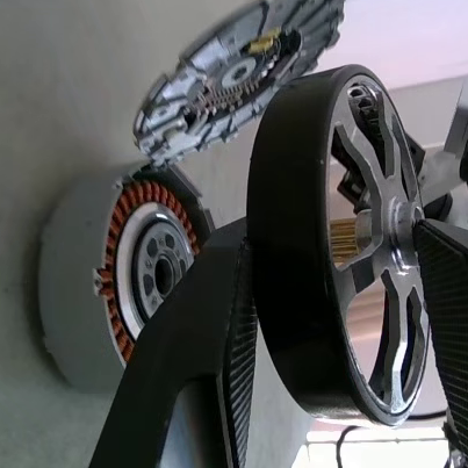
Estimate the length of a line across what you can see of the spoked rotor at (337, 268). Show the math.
True span ≈ 7.6 cm
Endpoints: (329, 70), (344, 419)
Span in the image = √((344 - 329)² + (419 - 70)²) = 349 px
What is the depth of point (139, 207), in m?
0.176
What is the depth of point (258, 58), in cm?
16.7
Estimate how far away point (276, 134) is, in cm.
9.1
